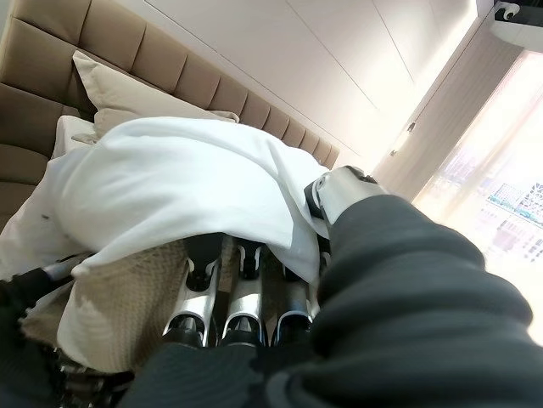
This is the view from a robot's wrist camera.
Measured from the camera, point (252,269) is 4.0 in away.
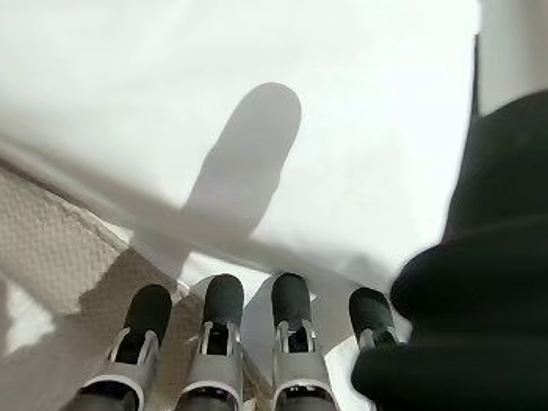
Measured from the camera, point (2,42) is 5.3 in away.
